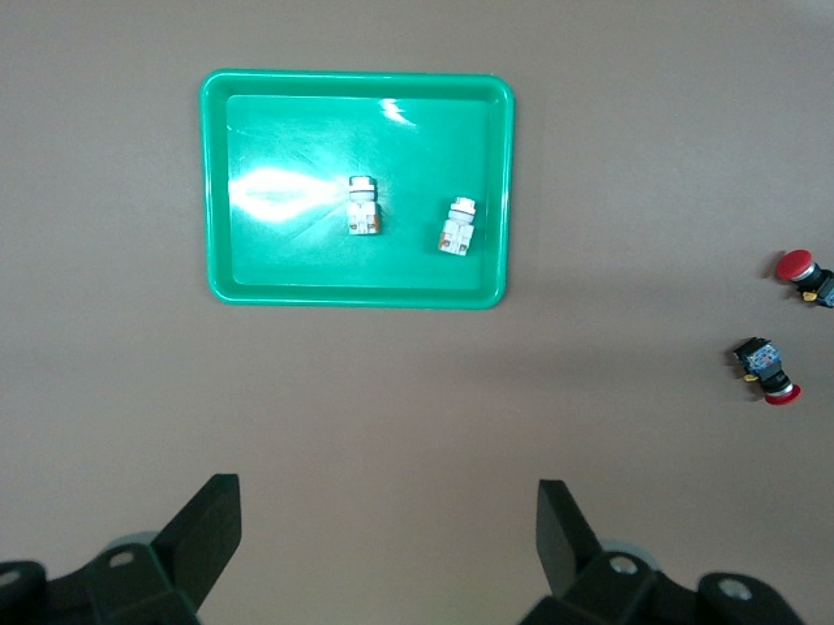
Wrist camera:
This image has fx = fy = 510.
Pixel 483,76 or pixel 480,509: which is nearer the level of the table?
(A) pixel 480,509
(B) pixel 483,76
A
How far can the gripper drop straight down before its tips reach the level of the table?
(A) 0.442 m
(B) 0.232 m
A
